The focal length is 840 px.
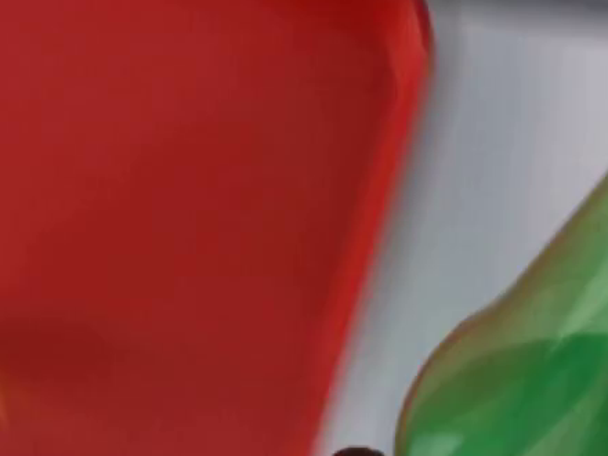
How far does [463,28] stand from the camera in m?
0.318

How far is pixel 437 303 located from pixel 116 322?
0.381ft

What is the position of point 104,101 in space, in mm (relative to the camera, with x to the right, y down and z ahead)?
(-75, -47, 317)

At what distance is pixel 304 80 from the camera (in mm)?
315

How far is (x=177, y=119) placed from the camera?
31.5 cm

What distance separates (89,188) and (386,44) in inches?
4.75

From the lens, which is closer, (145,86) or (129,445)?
(129,445)

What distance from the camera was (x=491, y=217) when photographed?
1.008ft

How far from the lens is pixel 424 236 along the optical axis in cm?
30.7

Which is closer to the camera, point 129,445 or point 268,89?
point 129,445

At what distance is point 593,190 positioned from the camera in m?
0.307

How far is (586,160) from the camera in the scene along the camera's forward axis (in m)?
0.309

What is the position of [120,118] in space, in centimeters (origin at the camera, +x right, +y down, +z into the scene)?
(-6.9, -4.1, 31.6)

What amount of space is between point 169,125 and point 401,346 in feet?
0.387

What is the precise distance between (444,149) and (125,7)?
13.1 centimetres

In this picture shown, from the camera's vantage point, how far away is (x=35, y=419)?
0.298 metres

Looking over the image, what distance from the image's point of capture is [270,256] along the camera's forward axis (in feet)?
0.999

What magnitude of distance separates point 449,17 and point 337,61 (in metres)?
0.044

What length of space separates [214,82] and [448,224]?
0.330 ft

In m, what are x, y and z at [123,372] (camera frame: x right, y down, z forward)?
(-0.065, 0.052, 0.300)

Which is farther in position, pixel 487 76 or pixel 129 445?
pixel 487 76
